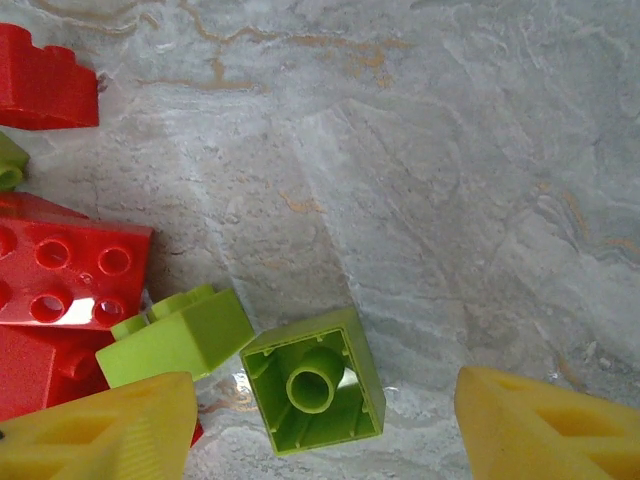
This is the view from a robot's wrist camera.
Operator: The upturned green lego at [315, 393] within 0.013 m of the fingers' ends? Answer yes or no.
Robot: No
